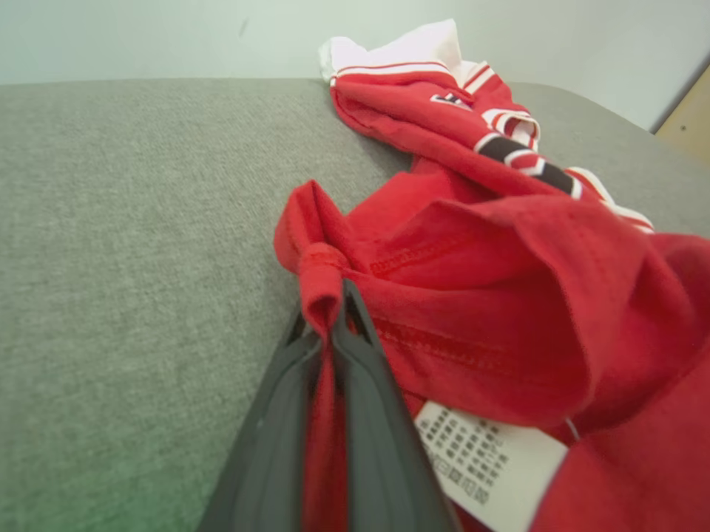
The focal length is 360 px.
Please compare the point at 164,232 and the point at 50,355 and say which is nearer to the camera.
Answer:
The point at 50,355 is closer to the camera.
How far is the point at 199,315 from me, looking through this camera?
Answer:
It's roughly 0.105 metres from the lens.
How far does the camera sit from the point at 35,352?
Answer:
It's about 0.082 metres away.
what is distance of the point at 192,356 to the camera
Answer:
0.095 metres, roughly.
The point at 119,308 closer than 0.05 metres to the lens? Answer yes or no.
Answer:
no
how far is it the point at 50,355 to the point at 35,352
Answer:
Just about 0.004 metres.
